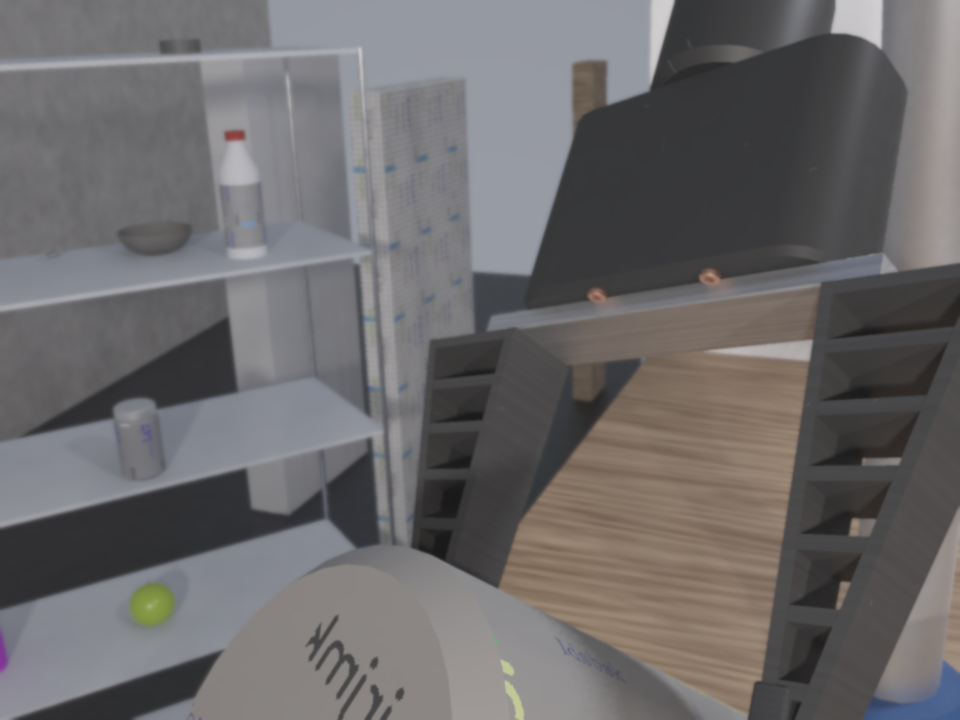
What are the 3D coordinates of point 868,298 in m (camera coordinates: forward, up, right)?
(0.211, 0.013, 0.081)

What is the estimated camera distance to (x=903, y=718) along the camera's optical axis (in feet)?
1.54

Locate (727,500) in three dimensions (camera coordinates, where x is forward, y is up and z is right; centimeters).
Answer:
(75.9, -10.5, 18.5)

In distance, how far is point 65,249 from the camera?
3396 mm

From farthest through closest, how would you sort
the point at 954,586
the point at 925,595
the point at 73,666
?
the point at 73,666
the point at 954,586
the point at 925,595

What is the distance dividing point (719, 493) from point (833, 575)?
581 mm

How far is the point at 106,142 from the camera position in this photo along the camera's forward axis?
3582 millimetres

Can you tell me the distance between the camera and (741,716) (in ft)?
0.75

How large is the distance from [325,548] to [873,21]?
1.31 m

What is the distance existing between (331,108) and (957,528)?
2.39 meters

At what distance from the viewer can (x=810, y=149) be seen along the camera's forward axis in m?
0.23

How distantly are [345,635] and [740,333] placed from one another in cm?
12.5

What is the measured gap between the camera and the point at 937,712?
472 mm

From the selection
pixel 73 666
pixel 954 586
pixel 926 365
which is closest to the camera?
pixel 926 365

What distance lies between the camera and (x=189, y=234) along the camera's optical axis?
1559 mm

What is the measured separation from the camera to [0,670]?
153.4cm

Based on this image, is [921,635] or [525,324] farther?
[921,635]

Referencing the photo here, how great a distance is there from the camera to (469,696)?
15.3 cm

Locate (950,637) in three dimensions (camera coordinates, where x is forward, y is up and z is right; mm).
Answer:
(587, -160, 271)

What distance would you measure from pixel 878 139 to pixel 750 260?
0.148ft

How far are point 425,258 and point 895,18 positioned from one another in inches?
71.83

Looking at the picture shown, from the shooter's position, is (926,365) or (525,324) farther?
(525,324)

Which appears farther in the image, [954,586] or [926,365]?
[954,586]
